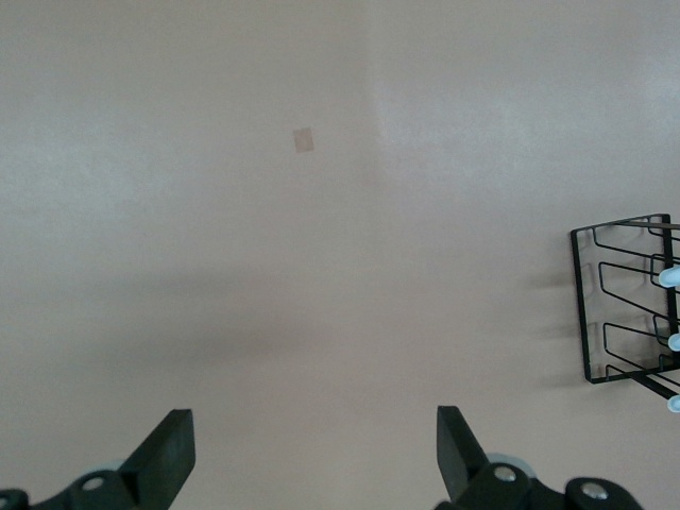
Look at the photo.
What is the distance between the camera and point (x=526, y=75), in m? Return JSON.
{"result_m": 0.536}
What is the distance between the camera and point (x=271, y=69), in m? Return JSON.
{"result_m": 0.532}
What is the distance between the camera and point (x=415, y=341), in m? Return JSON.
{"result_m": 0.584}
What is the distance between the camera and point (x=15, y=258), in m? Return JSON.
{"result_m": 0.563}
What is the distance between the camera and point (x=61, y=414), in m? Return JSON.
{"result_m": 0.595}
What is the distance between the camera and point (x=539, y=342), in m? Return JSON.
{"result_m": 0.586}
